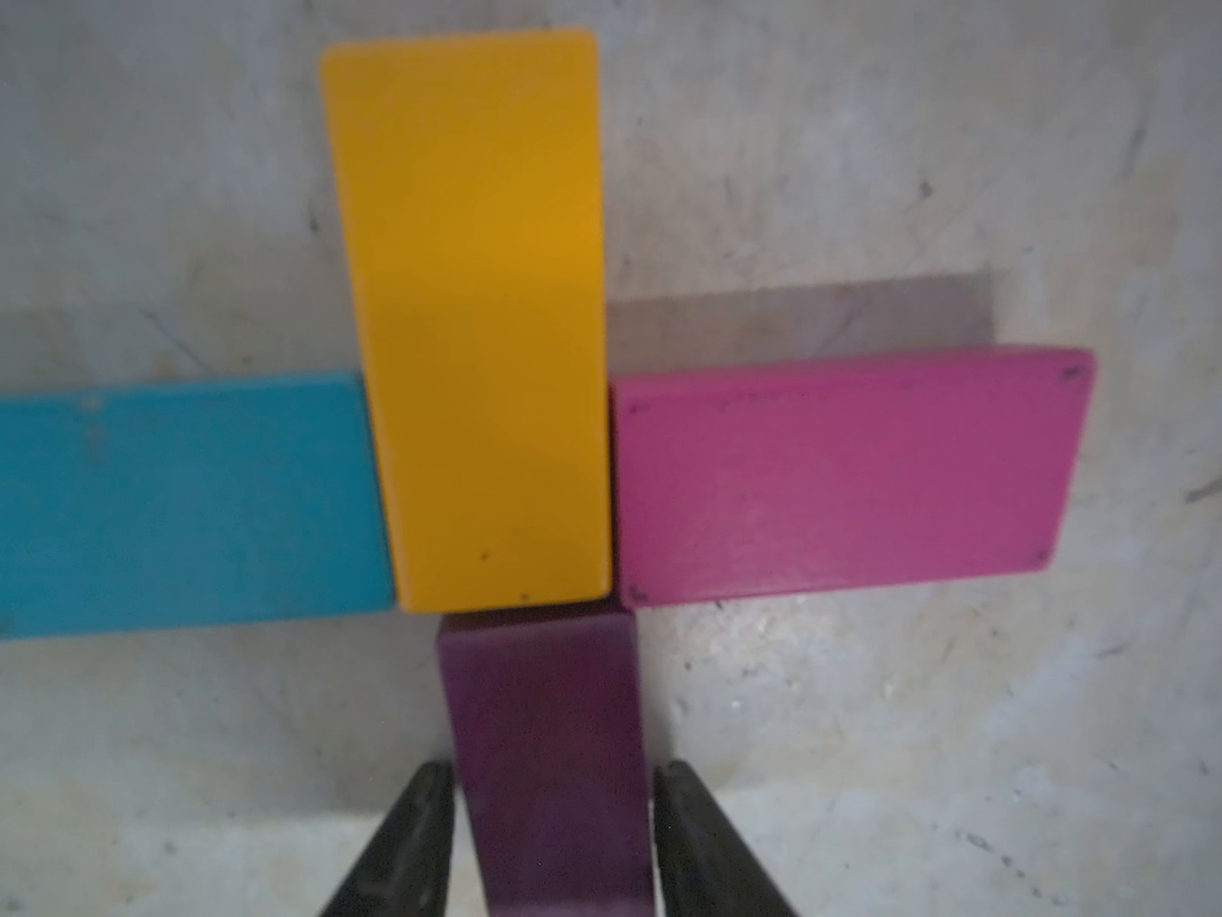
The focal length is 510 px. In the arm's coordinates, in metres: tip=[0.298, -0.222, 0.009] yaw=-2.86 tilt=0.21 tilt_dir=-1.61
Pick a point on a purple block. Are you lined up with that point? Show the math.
Purple block: at (543, 700)
Spot straight below the gripper: (537, 770)
Gap right in the picture: about 0.000 m
Gap up in the picture: about 0.027 m
Picture right, in the arm's axes = (cos(yaw), sin(yaw)) = (cos(-2.86), sin(-2.86)) = (-0.961, -0.278)
Picture up, in the arm's axes = (-sin(yaw), cos(yaw)) = (0.278, -0.961)
Move = gap right * picture right + gap up * picture up = 0.000 * (-0.961, -0.278) + 0.027 * (0.278, -0.961) = (0.008, -0.026) m
Target = tip + move = (0.298, -0.222) + (0.008, -0.026) = (0.306, -0.248) m
Length of the move = sqrt(0.008^2 + (-0.026)^2) = 0.027 m
Lined up (within 0.02 m)? 0.027 >= 0.02, so no
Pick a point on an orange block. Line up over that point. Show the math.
Orange block: at (471, 318)
Spot straight below the gripper: (537, 770)
Gap right in the picture: about -0.008 m
Gap up in the picture: about 0.075 m
Picture right, in the arm's axes = (cos(yaw), sin(yaw)) = (cos(-2.86), sin(-2.86)) = (-0.961, -0.278)
Picture up, in the arm's axes = (-sin(yaw), cos(yaw)) = (0.278, -0.961)
Move = gap right * picture right + gap up * picture up = -0.008 * (-0.961, -0.278) + 0.075 * (0.278, -0.961) = (0.029, -0.070) m
Target = tip + move = (0.298, -0.222) + (0.029, -0.070) = (0.327, -0.292) m
Length of the move = sqrt(0.029^2 + (-0.070)^2) = 0.076 m
Lined up to begin with (within 0.02 m)? 0.076 >= 0.02, so no
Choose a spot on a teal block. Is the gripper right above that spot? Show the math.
Teal block: at (122, 509)
Spot straight below the gripper: (537, 770)
Gap right in the picture: about -0.051 m
Gap up in the picture: about 0.055 m
Picture right, in the arm's axes = (cos(yaw), sin(yaw)) = (cos(-2.86), sin(-2.86)) = (-0.961, -0.278)
Picture up, in the arm's axes = (-sin(yaw), cos(yaw)) = (0.278, -0.961)
Move = gap right * picture right + gap up * picture up = -0.051 * (-0.961, -0.278) + 0.055 * (0.278, -0.961) = (0.064, -0.039) m
Target = tip + move = (0.298, -0.222) + (0.064, -0.039) = (0.362, -0.261) m
Length of the move = sqrt(0.064^2 + (-0.039)^2) = 0.075 m
Lined up (within 0.02 m)? 0.075 >= 0.02, so no
